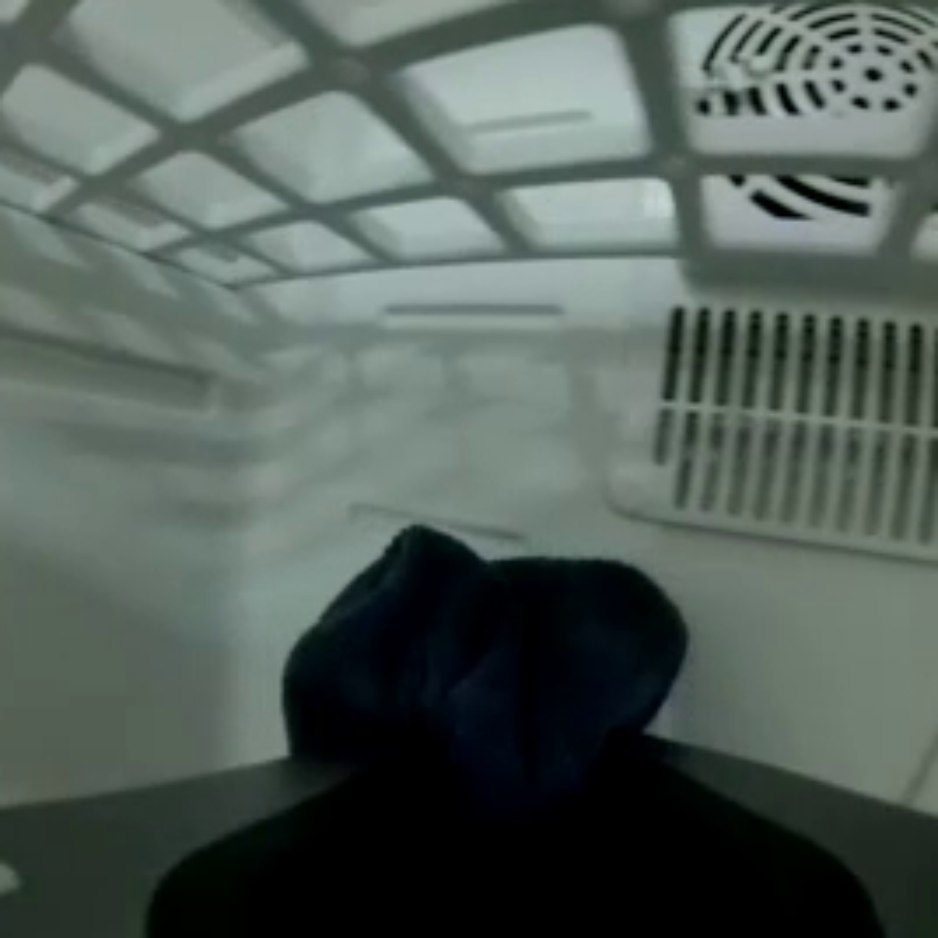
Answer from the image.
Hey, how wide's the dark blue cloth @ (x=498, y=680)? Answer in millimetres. 42
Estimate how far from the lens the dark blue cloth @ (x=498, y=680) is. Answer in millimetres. 89
